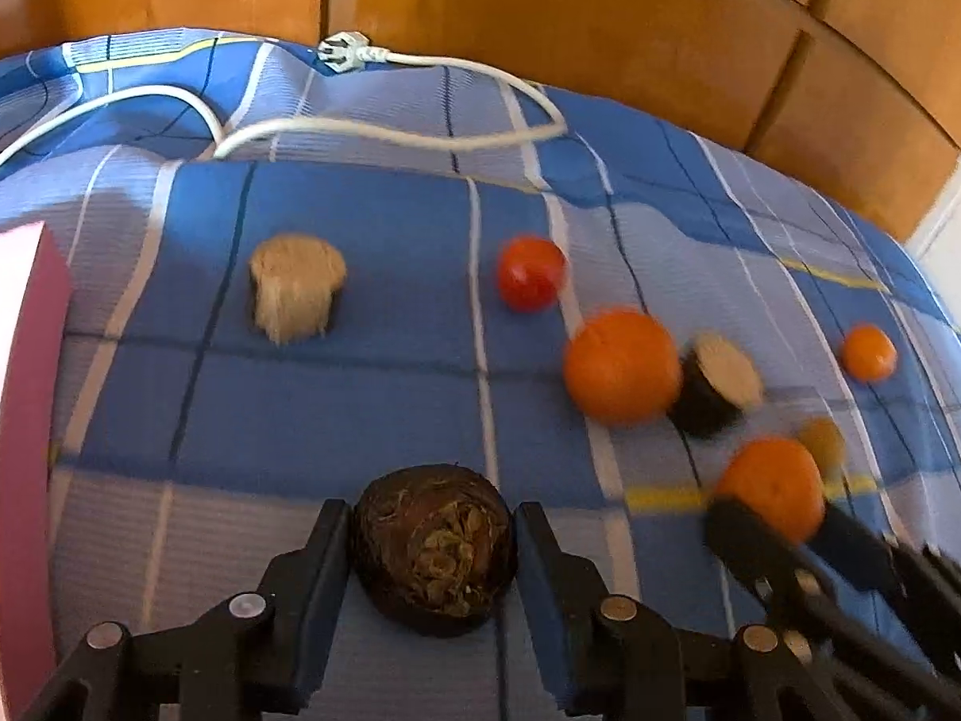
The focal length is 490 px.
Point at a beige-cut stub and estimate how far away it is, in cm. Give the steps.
Location: (295, 270)
Edges: (252, 291), (343, 284)
Size in the image = √((343 - 252)² + (291 - 284)²) = 91 px
Actual size ≈ 2.8 cm
Depth = focal length × actual size / size in the image = 490 × 2.8 / 91 = 15.1 cm
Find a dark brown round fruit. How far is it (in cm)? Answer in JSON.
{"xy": [432, 535], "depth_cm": 10.5}
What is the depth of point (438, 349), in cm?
16.6
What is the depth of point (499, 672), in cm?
10.8
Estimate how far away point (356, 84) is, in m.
0.26
